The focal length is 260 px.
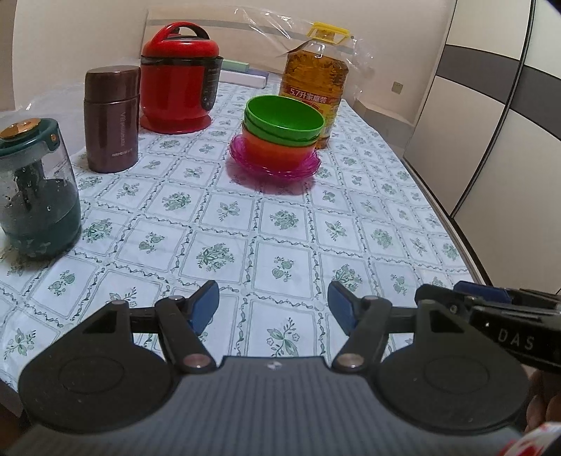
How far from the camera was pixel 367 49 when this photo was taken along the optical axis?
1551 millimetres

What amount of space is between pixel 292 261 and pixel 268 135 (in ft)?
0.697

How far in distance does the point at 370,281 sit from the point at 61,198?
0.411 m

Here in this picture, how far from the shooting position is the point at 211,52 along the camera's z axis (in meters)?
0.527

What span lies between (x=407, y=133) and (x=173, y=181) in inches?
70.86

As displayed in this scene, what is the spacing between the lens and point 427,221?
513 millimetres

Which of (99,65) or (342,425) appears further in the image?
(99,65)

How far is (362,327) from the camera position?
0.250ft

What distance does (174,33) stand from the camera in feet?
1.732

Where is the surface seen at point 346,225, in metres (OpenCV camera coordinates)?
(0.124, 0.007, 0.433)

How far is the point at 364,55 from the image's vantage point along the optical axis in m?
1.573

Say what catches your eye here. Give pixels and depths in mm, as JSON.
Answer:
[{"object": "orange bowl", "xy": [276, 149], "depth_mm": 432}, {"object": "big oil bottle", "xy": [316, 81], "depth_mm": 569}]

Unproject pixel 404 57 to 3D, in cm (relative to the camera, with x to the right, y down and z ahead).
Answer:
(104.2, -130.1, 157.6)

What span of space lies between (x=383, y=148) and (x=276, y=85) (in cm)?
80.8

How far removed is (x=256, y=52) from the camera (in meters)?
1.588

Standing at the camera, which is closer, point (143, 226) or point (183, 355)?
point (183, 355)

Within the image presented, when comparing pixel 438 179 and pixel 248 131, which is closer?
pixel 248 131

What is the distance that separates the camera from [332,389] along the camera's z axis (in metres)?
0.049
